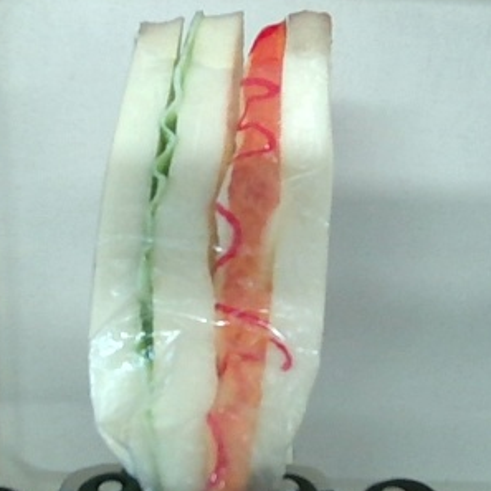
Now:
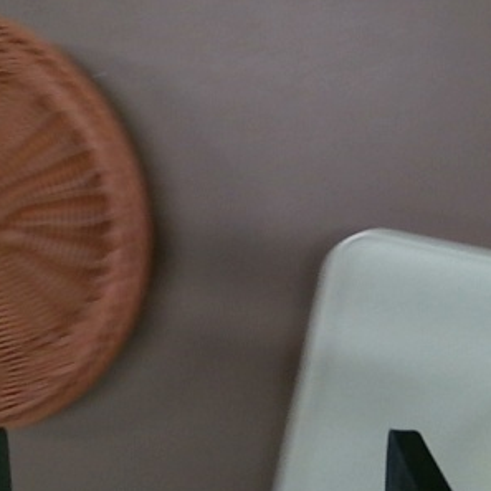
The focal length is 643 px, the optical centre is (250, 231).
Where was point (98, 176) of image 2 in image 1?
out of view
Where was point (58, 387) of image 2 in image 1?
out of view
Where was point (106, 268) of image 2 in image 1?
out of view
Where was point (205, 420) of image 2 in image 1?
out of view
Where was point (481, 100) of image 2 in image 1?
out of view
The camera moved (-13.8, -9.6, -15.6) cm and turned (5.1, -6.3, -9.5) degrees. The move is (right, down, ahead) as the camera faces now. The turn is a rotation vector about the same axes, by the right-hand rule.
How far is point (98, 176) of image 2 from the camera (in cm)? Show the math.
Match in image 1: out of view, so can't triangulate
Depth ≈ 45.2 cm
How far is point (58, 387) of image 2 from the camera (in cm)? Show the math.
Match in image 1: out of view, so can't triangulate
Depth ≈ 43.3 cm
